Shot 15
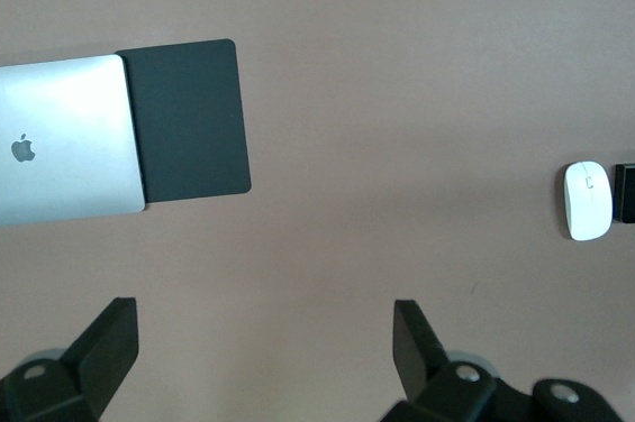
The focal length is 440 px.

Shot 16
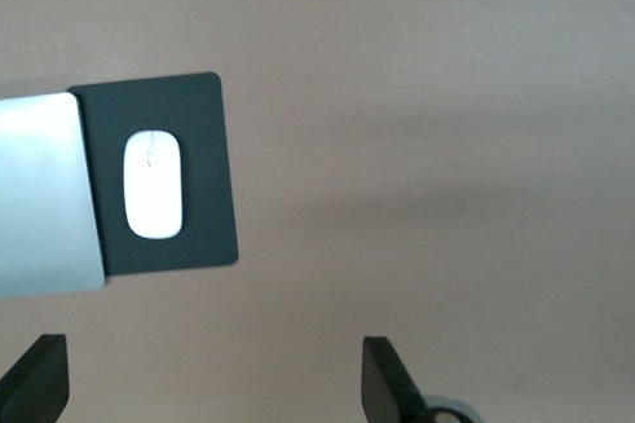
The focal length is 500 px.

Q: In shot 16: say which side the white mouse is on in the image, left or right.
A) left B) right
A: A) left
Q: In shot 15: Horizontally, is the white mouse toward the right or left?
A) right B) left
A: A) right
